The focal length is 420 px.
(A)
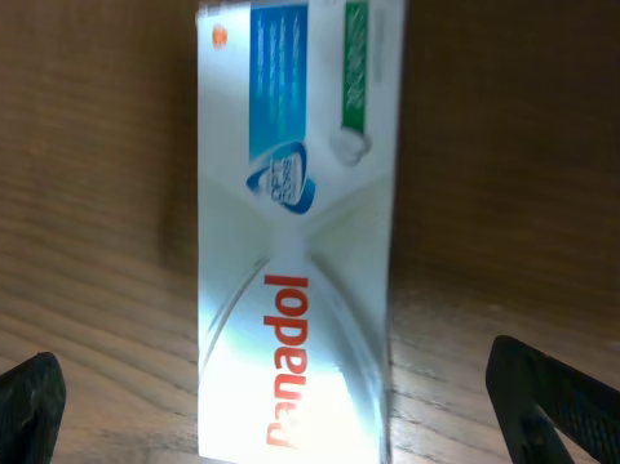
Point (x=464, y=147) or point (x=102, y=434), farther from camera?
Point (x=102, y=434)

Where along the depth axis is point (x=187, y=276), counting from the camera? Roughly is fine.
Roughly 13 cm

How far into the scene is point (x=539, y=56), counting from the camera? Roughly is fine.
Roughly 12 cm

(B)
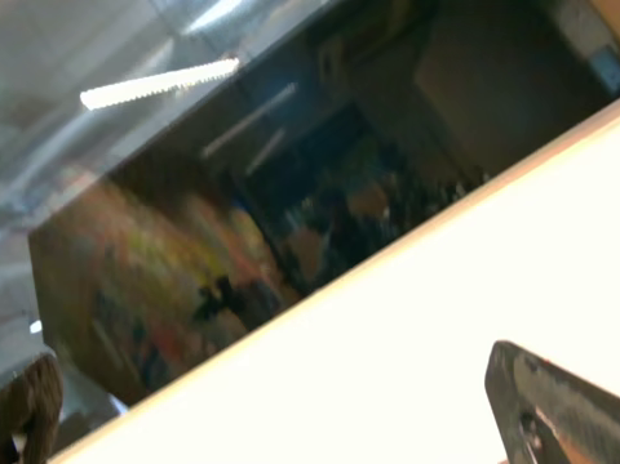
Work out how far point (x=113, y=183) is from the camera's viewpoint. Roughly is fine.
Roughly 83 cm

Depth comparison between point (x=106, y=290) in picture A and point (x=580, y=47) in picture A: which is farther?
Point (x=106, y=290) in picture A

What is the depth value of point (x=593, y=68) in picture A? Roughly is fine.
Roughly 12 cm

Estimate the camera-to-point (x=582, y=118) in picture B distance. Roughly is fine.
Roughly 74 cm

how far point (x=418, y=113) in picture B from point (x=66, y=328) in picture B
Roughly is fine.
Roughly 82 cm

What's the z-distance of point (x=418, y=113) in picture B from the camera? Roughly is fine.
Roughly 77 cm

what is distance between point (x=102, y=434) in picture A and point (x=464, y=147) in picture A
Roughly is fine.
Roughly 15 cm

